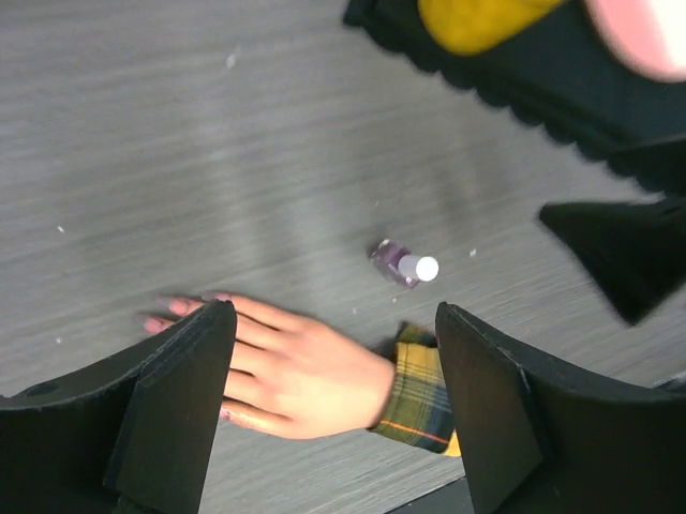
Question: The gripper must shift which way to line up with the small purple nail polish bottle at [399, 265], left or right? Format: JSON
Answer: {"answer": "right"}

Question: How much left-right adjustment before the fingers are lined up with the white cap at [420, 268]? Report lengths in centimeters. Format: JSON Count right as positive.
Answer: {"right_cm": 5.3}

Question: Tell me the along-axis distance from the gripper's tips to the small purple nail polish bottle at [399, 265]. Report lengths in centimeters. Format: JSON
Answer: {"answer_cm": 10.4}

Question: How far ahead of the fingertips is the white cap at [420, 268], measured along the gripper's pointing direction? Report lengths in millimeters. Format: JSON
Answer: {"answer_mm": 85}

